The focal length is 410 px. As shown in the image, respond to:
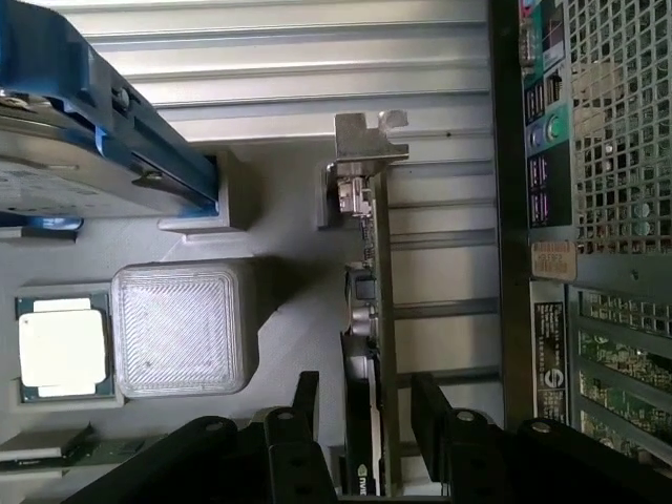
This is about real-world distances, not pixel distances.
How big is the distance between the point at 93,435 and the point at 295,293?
0.134 metres

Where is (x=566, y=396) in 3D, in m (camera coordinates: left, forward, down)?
(-0.123, 0.218, 0.074)

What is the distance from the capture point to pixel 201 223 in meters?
0.187

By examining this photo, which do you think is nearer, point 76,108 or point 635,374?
point 76,108

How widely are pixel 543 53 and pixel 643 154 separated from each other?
0.275 feet

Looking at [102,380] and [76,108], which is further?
[102,380]

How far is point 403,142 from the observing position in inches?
9.15

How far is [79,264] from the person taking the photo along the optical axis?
223mm

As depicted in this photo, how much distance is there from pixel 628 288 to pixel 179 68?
241mm

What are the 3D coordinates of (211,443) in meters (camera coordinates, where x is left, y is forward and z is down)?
(0.027, 0.091, 0.041)

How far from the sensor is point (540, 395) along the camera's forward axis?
0.218 metres

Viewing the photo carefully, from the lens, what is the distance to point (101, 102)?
0.088 metres

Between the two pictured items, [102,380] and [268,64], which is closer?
[102,380]

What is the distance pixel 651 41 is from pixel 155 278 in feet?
0.543

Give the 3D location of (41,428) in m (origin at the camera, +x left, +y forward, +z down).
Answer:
(0.158, 0.220, 0.093)

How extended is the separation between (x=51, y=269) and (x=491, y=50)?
26.3 cm

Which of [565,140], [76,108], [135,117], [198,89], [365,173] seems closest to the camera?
[76,108]

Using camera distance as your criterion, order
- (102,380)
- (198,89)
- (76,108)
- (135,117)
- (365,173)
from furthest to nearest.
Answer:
(198,89), (102,380), (365,173), (135,117), (76,108)

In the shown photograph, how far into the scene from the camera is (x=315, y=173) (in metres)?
0.226

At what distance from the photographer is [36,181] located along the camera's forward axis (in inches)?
5.09

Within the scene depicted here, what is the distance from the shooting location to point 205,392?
86 mm

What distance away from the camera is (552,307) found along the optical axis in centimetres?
21.7

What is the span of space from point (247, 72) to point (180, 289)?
18.4 cm
